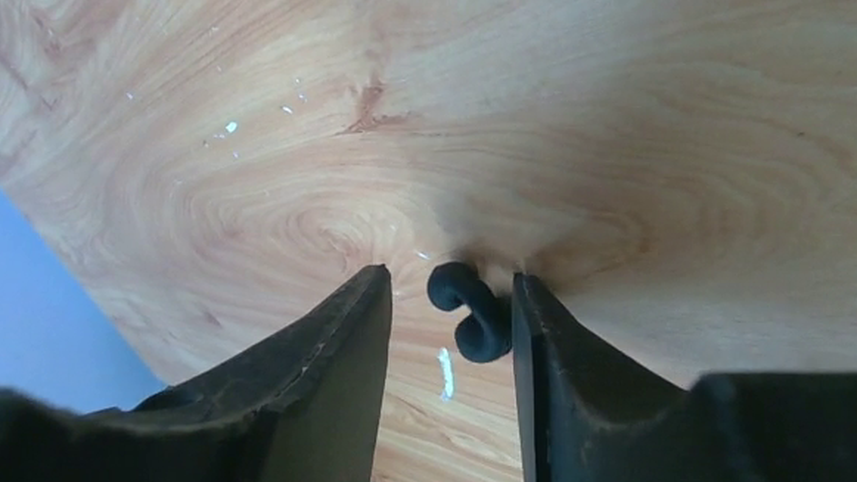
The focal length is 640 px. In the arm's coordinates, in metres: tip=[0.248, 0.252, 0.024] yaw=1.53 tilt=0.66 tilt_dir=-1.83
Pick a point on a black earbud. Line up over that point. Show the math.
Black earbud: pixel (477, 304)
Where the gripper would land: (478, 253)
Gap right in the image ≈ 0.005 m
Gap up in the image ≈ -0.007 m
Image right, in the arm's axes = (cos(yaw), sin(yaw)) = (cos(1.53), sin(1.53)) = (0.041, 0.999)
Image up, in the arm's axes = (-sin(yaw), cos(yaw)) = (-0.999, 0.041)
Move = gap right × image right + gap up × image up = 0.005 × (0.041, 0.999) + (-0.007) × (-0.999, 0.041) = (0.007, 0.005) m
Target = tip + move = (0.248, 0.252) + (0.007, 0.005) = (0.255, 0.257) m
Distance to move = √(0.007² + 0.005²) = 0.009 m
Lined up already (within 0.02 m)? 0.009 < 0.02, so yes
